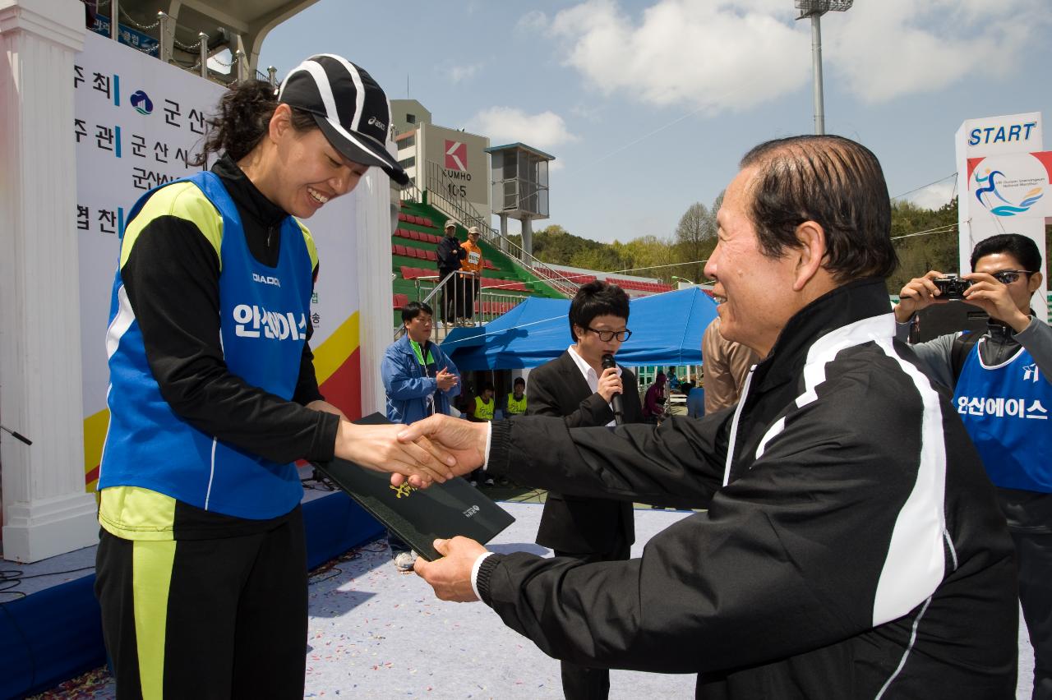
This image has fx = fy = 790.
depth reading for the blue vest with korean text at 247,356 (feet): 4.0
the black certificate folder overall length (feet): 1.0
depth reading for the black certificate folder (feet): 4.1
